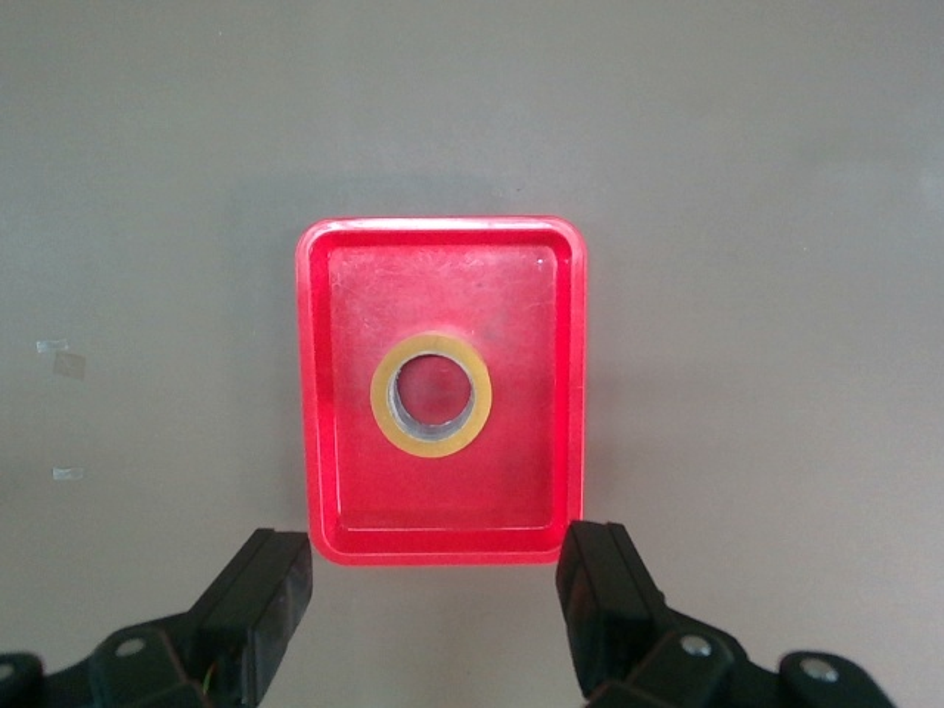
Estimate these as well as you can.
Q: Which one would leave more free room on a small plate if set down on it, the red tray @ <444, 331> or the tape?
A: the tape
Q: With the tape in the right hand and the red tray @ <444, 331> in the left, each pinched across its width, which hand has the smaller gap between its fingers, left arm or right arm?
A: right arm
